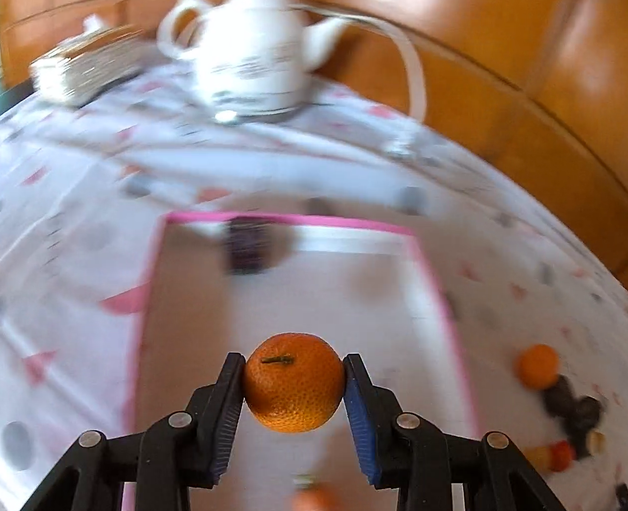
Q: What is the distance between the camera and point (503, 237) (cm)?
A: 32 centimetres
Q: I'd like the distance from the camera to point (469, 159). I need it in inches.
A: 16 inches
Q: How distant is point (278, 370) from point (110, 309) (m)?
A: 0.14 metres
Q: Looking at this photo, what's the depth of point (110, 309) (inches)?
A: 7 inches
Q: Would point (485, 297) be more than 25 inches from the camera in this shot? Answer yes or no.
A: no
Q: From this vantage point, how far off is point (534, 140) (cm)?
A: 36 centimetres
